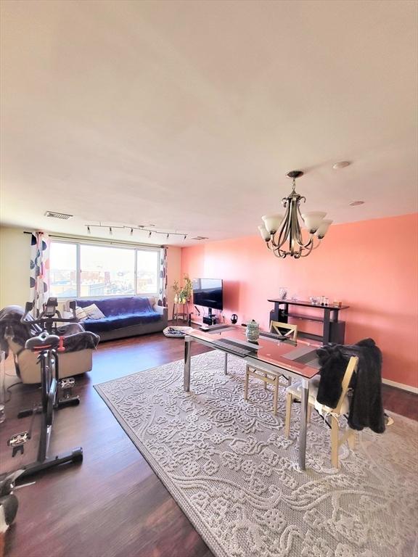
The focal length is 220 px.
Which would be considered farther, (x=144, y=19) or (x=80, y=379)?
(x=80, y=379)

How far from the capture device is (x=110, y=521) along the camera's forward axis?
52.4 inches

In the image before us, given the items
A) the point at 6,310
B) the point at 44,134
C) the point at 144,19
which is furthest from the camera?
the point at 6,310

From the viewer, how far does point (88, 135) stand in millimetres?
1430

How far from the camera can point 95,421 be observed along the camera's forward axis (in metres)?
2.22

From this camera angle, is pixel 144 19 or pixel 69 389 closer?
pixel 144 19

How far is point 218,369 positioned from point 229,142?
3.07 metres

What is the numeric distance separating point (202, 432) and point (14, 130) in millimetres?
2766

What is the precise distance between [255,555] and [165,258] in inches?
238

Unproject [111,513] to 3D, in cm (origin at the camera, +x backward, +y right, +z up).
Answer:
(-138, -62, -149)

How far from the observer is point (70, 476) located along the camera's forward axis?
1.63m

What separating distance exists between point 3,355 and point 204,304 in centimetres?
385

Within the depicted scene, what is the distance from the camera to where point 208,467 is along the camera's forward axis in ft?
5.62

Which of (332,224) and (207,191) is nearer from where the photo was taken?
(207,191)

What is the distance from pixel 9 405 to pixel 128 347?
206cm

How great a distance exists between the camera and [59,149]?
1.59 m

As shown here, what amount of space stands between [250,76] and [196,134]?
49 cm

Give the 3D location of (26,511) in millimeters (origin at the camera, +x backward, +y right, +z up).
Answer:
(-1384, -1160, -1483)

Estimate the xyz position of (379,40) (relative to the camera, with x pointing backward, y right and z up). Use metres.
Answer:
(-0.81, 0.64, 0.89)

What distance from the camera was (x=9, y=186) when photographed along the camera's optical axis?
7.58ft

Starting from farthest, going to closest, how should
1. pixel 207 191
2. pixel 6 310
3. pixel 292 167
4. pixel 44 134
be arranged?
pixel 6 310, pixel 207 191, pixel 292 167, pixel 44 134

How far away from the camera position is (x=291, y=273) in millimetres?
4203

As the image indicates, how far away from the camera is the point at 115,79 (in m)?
1.01
